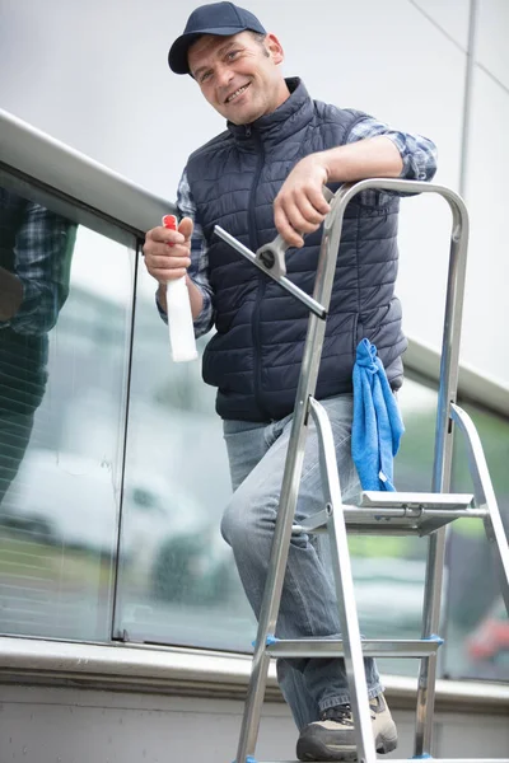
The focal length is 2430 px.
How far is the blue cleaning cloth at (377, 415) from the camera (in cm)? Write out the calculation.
Edge pixels: (367, 339), (367, 491)
Actual span ≈ 32.7 cm
Span in the image = 491 - 339 = 152 px
Distance = focal length * actual span / span in the image = 2430 * 32.7 / 152 = 522.8 cm
